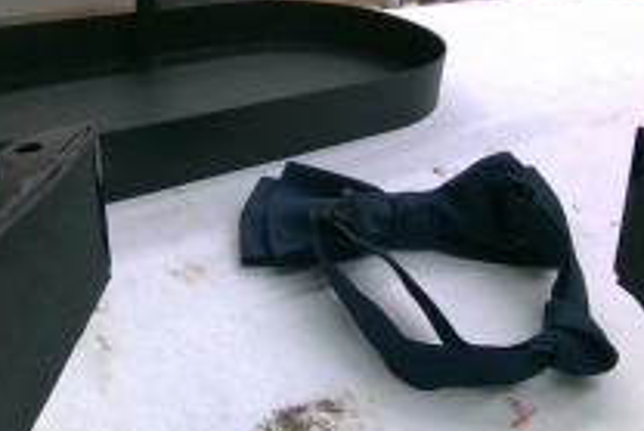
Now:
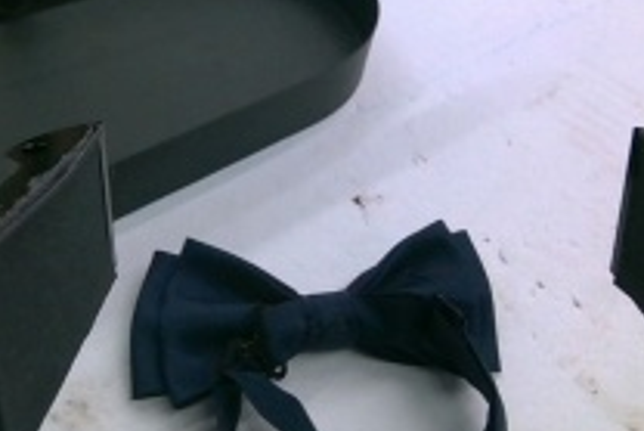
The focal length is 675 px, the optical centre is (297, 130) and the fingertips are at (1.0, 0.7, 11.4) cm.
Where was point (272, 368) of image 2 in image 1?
[364, 234]
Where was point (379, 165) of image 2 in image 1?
[455, 152]
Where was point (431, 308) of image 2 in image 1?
[503, 187]
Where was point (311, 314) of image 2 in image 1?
[396, 201]
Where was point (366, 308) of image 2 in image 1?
[446, 200]
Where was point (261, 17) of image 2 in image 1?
[346, 75]
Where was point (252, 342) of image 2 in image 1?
[346, 212]
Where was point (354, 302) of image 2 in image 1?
[435, 195]
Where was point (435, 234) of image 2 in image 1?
[505, 160]
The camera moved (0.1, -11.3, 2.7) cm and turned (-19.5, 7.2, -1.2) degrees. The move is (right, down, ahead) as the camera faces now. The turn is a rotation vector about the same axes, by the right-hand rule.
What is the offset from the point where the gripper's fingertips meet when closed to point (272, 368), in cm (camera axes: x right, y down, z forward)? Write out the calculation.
Match in image 1: (364, 234)
Lens distortion: small
With the camera's turn undone = (364, 234) rotated by (19.5, -7.2, 1.2) degrees = (279, 2)
Parallax in y = 2 - 368 = -366 px
Pixels from centre = 2 - 130 = -128 px
Depth = (focal length * move down - pixels from centre * move ahead) / parallax = (675 * (-11.3) - (-128) * 2.7) / (-366) = (-7627.5 - (-345.6)) / (-366) = -7281.9 / (-366) = 19.9 cm
Right of the camera = (x - centre x) * depth / focal length = (272 - 297) * 19.9 / 675 = -0.7 cm
Down from the camera = (y - centre y) * depth / focal length = (368 - 130) * 19.9 / 675 = 7.0 cm
Offset = (right, down, depth) - fingertips = (-0.7, 7.0, 19.9) - (1.0, 0.7, 11.4) = (-1.7, 6.3, 8.5) cm
Between the fingers? no
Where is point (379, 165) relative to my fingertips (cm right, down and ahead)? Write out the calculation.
Match in image 1: (455, 152)
Lens distortion: small
With the camera's turn undone = (455, 152) rotated by (19.5, -7.2, 1.2) degrees = (374, -80)
Parallax in y = -80 - 165 = -245 px
Pixels from centre = -80 - 130 = -210 px
Depth = (focal length * move down - pixels from centre * move ahead) / parallax = (675 * (-11.3) - (-210) * 2.7) / (-245) = (-7627.5 - (-567)) / (-245) = -7060.5 / (-245) = 28.8 cm
Right of the camera = (x - centre x) * depth / focal length = (379 - 297) * 28.8 / 675 = 3.5 cm
Down from the camera = (y - centre y) * depth / focal length = (165 - 130) * 28.8 / 675 = 1.5 cm
Offset = (right, down, depth) - fingertips = (3.5, 1.5, 28.8) - (1.0, 0.7, 11.4) = (2.5, 0.8, 17.4) cm
Between the fingers? no
